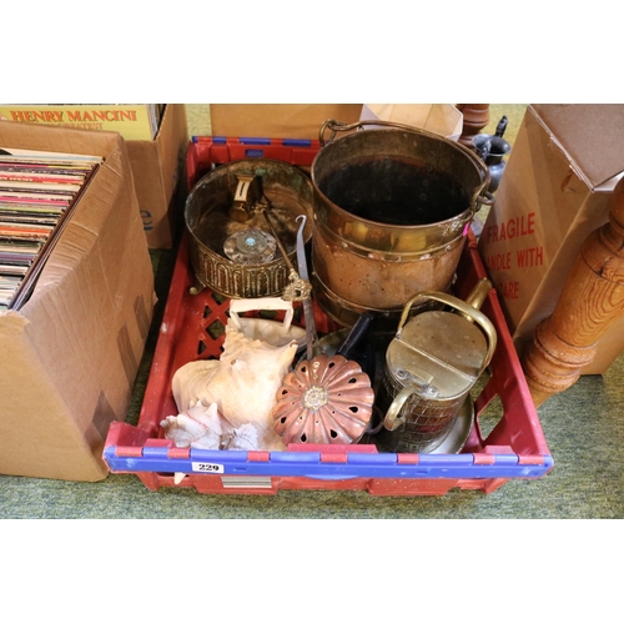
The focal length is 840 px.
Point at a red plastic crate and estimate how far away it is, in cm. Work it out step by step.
Location: (321, 462)
Opposite edges: (145, 394), (546, 443)
Size in the image = √((546 - 145)² + (443 - 394)²) = 404 px
True size ≈ 39.4 cm
Depth = focal length · true size / size in the image = 840 · 39.4 / 404 = 81.9 cm
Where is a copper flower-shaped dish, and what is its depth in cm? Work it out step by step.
Location: (323, 402)
Opposite edges: (273, 424), (370, 382)
Size in the image = √((370 - 273)² + (424 - 382)²) = 106 px
True size ≈ 10.1 cm
Depth = focal length · true size / size in the image = 840 · 10.1 / 106 = 80.0 cm
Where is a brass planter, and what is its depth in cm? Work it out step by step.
Location: (222, 226)
Opposite edges: (212, 290), (278, 161)
Size in the image = √((278 - 212)² + (290 - 161)²) = 145 px
True size ≈ 18.0 cm
Depth = focal length · true size / size in the image = 840 · 18.0 / 145 = 104.3 cm
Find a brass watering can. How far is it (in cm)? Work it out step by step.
Location: (433, 368)
Opposite edges: (396, 451), (482, 278)
Size in the image = √((482 - 396)² + (451 - 278)²) = 193 px
True size ≈ 18.4 cm
Depth = focal length · true size / size in the image = 840 · 18.4 / 193 = 80.1 cm
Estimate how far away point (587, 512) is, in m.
0.87
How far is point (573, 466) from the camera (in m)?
0.91
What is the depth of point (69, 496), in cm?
85.9
